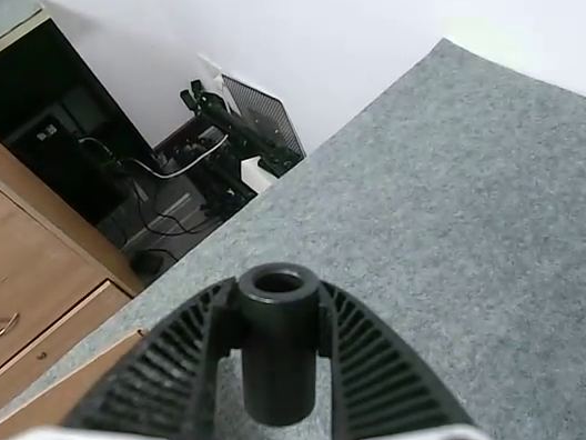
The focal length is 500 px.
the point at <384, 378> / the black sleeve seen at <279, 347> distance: 36 mm.
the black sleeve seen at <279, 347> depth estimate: 124 mm.
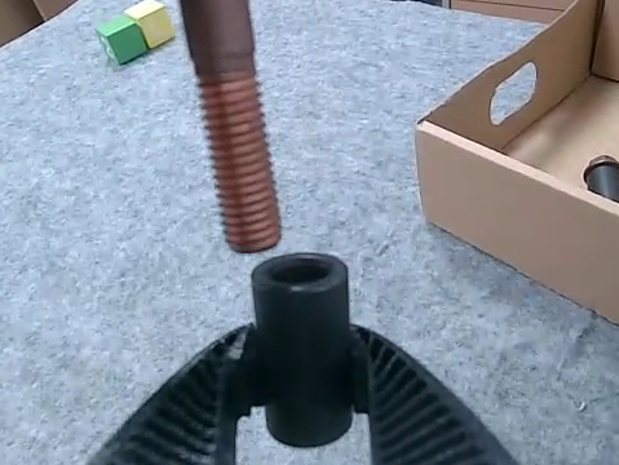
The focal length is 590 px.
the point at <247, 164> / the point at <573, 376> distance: 199 mm.
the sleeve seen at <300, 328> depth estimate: 115 mm.
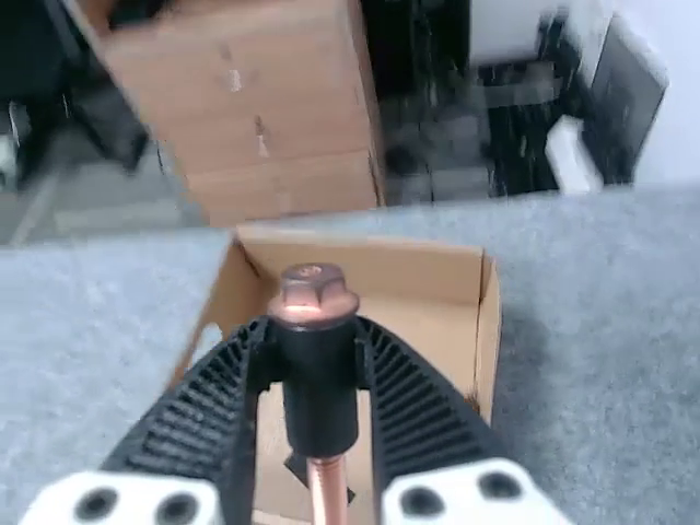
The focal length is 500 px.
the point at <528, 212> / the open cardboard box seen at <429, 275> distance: 128 mm.
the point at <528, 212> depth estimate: 412 mm.
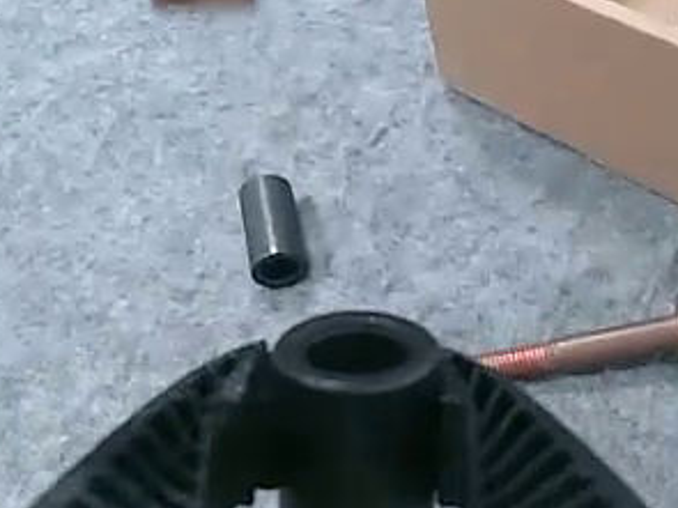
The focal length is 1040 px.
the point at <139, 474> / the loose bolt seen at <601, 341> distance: 195 mm.
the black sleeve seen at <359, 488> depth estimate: 123 mm.
